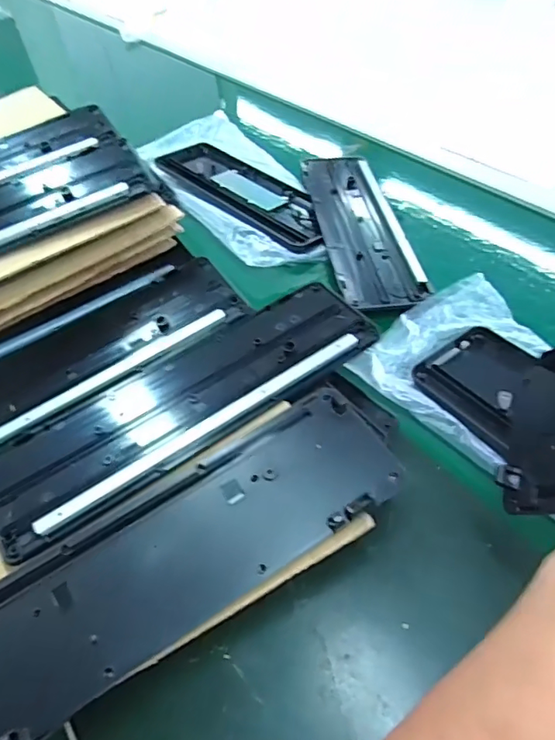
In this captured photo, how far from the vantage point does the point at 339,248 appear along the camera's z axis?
0.658 metres

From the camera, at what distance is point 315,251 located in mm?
656

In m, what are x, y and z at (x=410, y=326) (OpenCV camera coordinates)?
(0.138, -0.045, 0.540)

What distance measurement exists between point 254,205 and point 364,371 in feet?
1.199

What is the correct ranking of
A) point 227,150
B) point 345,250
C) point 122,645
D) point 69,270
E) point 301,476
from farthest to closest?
1. point 227,150
2. point 345,250
3. point 69,270
4. point 301,476
5. point 122,645

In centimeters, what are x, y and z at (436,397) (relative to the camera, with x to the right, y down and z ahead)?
(15.0, 2.6, 49.3)

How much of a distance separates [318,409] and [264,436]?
49mm

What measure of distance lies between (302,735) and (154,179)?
48.8cm

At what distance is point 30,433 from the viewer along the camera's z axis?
1.443 ft

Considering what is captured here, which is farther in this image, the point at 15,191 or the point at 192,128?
the point at 192,128

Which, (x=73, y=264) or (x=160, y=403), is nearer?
(x=160, y=403)

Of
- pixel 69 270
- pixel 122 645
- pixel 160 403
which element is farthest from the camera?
pixel 69 270

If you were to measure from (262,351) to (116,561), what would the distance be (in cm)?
21.4

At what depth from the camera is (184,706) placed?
1.159 feet

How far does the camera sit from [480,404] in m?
0.488

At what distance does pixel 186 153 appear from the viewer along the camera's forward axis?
2.888 ft

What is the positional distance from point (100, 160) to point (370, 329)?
0.332 meters

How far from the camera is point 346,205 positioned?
718 mm

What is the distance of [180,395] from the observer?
459 mm

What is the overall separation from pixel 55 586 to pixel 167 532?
8.2 centimetres

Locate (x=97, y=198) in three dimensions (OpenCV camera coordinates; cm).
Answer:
(-17.4, -16.6, 50.2)

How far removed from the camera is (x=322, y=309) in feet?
1.683

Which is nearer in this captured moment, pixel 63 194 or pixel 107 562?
pixel 107 562
